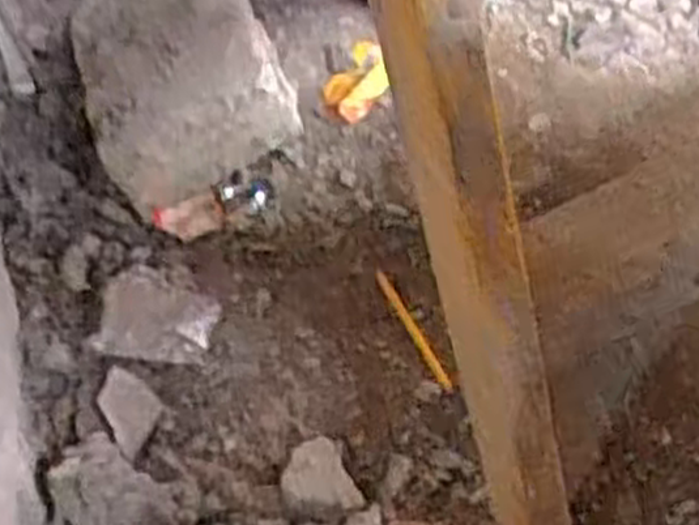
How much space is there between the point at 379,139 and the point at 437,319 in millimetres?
246

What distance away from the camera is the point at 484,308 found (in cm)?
55.3

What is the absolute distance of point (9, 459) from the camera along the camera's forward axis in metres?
0.873

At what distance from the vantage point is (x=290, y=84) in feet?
3.677

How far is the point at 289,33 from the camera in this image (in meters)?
1.153

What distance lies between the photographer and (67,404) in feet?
3.238

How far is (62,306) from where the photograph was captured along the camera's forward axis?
103.4 cm

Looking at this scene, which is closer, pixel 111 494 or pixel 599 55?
pixel 111 494

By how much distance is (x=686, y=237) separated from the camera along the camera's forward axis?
582 mm

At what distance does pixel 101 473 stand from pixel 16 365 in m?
0.178

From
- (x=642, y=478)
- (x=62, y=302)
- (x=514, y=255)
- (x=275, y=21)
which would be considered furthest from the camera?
(x=275, y=21)

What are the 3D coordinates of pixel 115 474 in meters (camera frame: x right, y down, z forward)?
(-0.182, 0.167, 0.853)

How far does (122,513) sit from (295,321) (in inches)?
9.36

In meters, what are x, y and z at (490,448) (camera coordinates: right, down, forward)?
(0.090, 0.118, 0.652)

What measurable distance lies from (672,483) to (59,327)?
0.587 meters

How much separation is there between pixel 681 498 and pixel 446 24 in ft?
1.486

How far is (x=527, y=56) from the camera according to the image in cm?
104.6

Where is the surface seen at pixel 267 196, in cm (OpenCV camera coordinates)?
(-8.1, -6.7, 105.6)

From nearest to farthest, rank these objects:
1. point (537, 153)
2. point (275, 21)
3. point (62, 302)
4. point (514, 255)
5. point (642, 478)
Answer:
point (514, 255)
point (642, 478)
point (537, 153)
point (62, 302)
point (275, 21)

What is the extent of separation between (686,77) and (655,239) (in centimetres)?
44.7

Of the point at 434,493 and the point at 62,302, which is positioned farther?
the point at 62,302

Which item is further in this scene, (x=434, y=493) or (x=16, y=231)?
(x=16, y=231)

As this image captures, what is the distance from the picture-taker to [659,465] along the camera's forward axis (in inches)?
29.56
